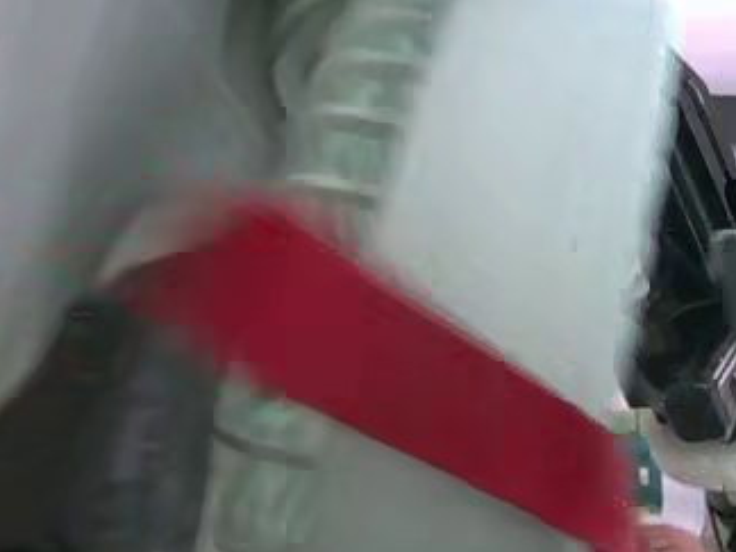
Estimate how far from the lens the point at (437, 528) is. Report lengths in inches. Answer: Estimated at 3.5 in.
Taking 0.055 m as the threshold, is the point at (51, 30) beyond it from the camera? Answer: yes
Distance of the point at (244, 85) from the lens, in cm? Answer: Depth: 19.2 cm.
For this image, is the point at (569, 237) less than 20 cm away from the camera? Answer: yes
